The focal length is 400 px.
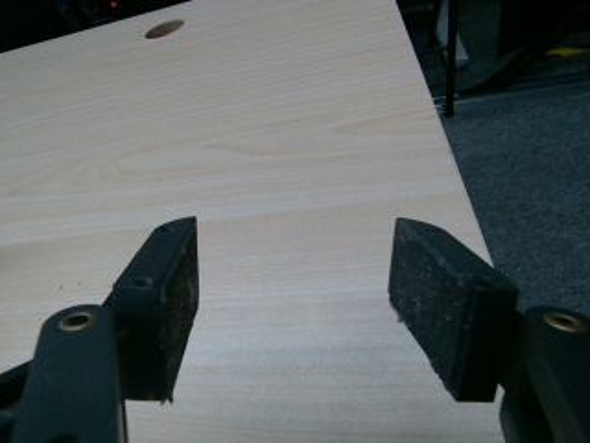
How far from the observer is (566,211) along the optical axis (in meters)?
1.001

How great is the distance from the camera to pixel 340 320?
0.534 ft

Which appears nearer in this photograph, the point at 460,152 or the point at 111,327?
the point at 111,327

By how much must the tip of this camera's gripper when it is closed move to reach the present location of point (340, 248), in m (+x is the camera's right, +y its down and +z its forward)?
(0.021, 0.006, 0.075)

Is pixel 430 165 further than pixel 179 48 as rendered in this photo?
No

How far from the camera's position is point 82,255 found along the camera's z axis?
0.220m

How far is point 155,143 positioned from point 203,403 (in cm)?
19.8

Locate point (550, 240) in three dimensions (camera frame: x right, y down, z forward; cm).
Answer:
(57.7, 4.4, 95.6)

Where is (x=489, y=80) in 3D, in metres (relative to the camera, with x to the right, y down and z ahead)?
(0.636, -0.464, 1.368)

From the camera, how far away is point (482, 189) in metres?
1.105

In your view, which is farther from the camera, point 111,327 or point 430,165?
point 430,165

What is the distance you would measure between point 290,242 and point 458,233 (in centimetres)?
7.5

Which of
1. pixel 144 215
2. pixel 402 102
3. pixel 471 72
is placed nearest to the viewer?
pixel 144 215

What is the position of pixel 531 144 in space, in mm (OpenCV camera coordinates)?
(659, -214, 1173)

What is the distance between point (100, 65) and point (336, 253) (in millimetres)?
384

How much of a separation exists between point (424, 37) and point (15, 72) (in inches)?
58.75

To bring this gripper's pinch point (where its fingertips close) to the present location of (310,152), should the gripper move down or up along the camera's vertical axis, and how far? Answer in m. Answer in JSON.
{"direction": "up", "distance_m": 0.048}

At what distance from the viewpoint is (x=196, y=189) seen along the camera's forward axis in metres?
0.239

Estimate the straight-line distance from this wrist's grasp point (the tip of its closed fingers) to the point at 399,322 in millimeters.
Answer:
68

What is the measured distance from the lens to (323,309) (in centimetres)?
16.8

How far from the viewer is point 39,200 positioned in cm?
26.7

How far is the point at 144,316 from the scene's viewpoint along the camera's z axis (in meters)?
0.068

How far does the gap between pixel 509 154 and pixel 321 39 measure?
3.309 ft

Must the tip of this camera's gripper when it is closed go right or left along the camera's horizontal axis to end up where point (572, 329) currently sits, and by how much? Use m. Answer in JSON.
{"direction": "right", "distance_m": 0.044}

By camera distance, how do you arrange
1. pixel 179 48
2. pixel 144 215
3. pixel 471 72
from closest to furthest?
pixel 144 215
pixel 179 48
pixel 471 72

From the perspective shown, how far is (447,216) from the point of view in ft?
0.618
